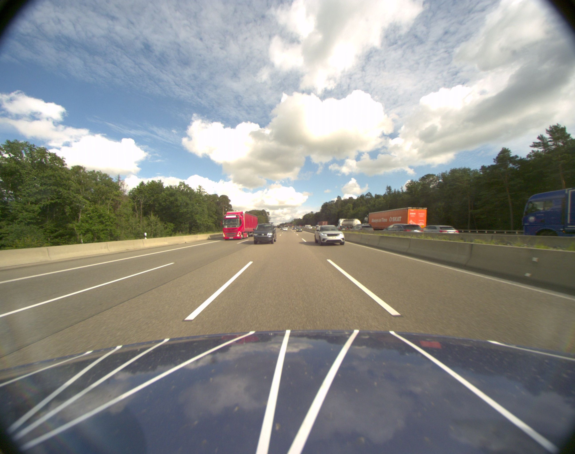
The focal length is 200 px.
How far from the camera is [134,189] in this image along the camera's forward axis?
67.7 meters

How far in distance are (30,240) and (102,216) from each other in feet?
31.9

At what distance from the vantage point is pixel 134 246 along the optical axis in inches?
668

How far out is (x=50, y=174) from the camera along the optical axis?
3982cm

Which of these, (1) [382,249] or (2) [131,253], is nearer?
(1) [382,249]

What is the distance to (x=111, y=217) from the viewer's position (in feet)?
129

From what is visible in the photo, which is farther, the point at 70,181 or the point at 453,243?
the point at 70,181

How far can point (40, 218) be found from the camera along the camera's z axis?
42.5 meters

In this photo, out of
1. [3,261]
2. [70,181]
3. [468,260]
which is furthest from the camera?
[70,181]

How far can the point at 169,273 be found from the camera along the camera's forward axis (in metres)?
7.92

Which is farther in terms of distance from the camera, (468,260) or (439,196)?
(439,196)

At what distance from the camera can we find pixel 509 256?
5686 millimetres

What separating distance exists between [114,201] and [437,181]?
110 metres

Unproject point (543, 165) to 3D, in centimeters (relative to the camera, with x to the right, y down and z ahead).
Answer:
(5083, -1267, 4028)

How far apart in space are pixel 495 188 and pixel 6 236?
10037cm

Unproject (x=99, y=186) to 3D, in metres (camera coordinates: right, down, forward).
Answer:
(-46.37, -10.55, 49.61)

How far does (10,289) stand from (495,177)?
6829 centimetres

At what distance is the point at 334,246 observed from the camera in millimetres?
16601

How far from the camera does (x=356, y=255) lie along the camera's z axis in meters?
10.9

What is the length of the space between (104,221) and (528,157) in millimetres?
88032

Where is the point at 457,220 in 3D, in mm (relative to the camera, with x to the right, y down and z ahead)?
(51058, -2786, 61015)

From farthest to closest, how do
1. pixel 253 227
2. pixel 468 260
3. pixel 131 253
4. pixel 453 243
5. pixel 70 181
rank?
pixel 70 181 > pixel 253 227 > pixel 131 253 > pixel 453 243 > pixel 468 260

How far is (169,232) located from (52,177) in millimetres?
24263
